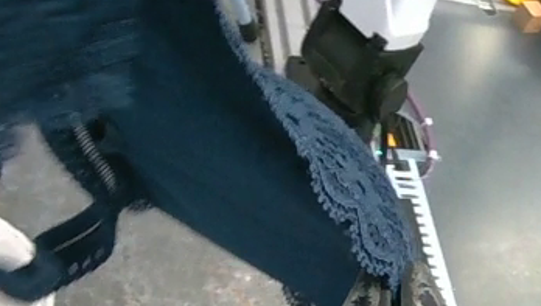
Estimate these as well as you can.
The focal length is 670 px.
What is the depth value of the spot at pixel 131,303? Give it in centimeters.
49.3 centimeters
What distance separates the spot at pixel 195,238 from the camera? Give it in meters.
0.540 meters
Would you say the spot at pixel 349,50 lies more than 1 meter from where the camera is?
no
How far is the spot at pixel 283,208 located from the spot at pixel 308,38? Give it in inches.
15.8 inches
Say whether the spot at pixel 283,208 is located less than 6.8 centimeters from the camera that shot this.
no
